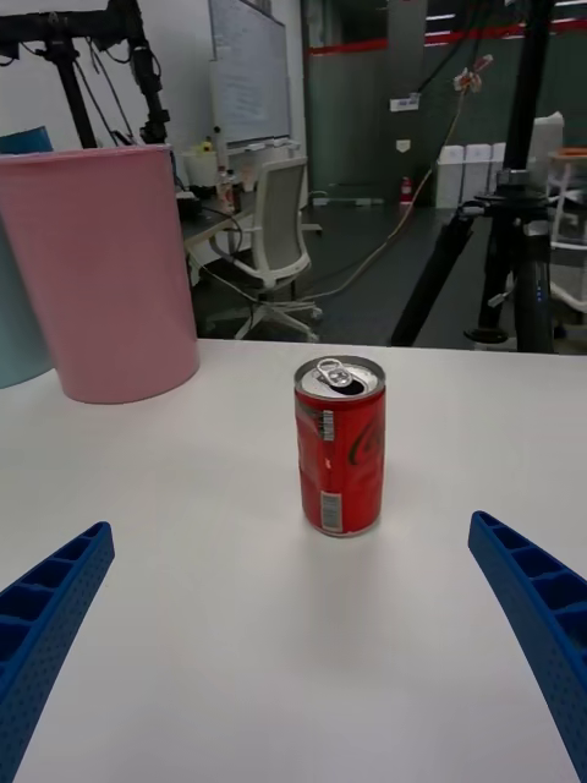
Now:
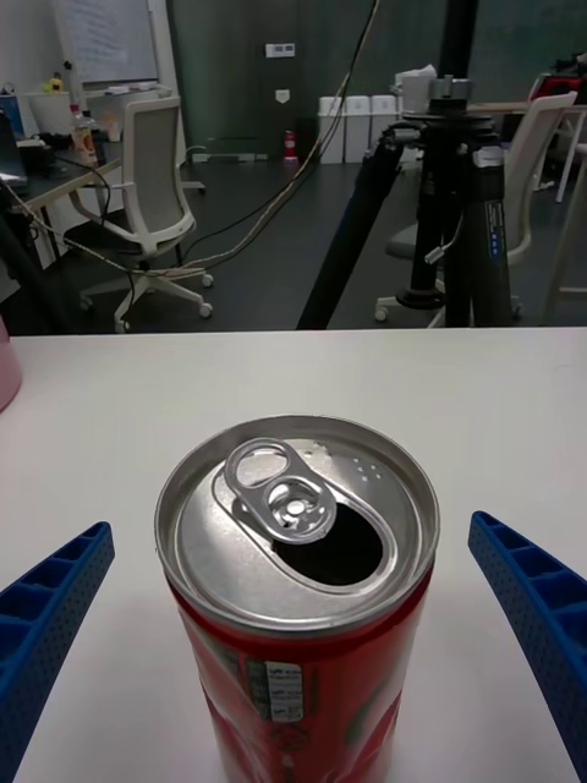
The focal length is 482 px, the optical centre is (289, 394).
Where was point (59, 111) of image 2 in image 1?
[207, 168]
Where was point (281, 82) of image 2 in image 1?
[402, 134]
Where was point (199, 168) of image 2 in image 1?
[319, 211]
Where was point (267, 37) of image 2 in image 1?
[392, 93]
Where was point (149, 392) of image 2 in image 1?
[276, 374]
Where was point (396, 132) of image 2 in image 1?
[465, 209]
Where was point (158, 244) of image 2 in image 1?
[277, 280]
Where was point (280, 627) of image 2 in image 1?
[328, 398]
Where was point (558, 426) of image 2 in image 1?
[529, 410]
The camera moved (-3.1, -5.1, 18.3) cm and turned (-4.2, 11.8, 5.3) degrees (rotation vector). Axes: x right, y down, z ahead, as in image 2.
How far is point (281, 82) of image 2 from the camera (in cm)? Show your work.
Match in image 1: (402, 134)
Lens distortion: small
Corrected for the turn = (402, 134) rotated by (4.2, -11.8, -5.3) degrees = (277, 88)
Parallax in y = 88 - 82 = 6 px, too small to triangulate
Estimated depth ≈ 589.6 cm
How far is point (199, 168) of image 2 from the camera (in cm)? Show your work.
Match in image 1: (319, 211)
Lens distortion: small
Corrected for the turn = (319, 211) rotated by (4.2, -11.8, -5.3) degrees = (199, 169)
Parallax in y = 169 - 168 = 1 px, too small to triangulate
Estimated depth ≈ 599.7 cm
